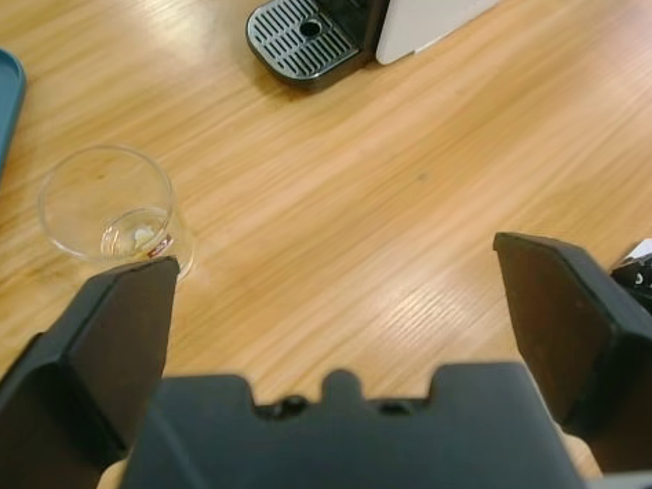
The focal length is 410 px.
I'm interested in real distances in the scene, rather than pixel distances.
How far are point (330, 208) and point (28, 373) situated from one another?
28.9 centimetres

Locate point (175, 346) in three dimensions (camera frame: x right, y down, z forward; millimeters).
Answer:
(-110, 74, 293)

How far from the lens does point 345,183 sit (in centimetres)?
35.6

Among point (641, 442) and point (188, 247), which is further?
point (188, 247)

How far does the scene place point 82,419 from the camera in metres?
0.076

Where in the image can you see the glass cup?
[112,204]

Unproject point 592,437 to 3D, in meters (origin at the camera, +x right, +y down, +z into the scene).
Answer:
(0.054, 0.039, 0.079)

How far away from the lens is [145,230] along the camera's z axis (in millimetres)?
321

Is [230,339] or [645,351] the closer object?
[645,351]

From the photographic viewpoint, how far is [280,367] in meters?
0.296

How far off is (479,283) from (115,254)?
0.289 m

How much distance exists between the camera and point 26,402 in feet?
0.216

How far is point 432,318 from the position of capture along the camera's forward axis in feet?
1.061

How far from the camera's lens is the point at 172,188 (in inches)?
13.21

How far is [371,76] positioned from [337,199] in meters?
0.131

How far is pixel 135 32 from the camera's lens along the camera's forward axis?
15.07 inches

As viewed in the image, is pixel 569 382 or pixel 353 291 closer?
pixel 569 382

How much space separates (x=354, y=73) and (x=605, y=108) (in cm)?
25.5
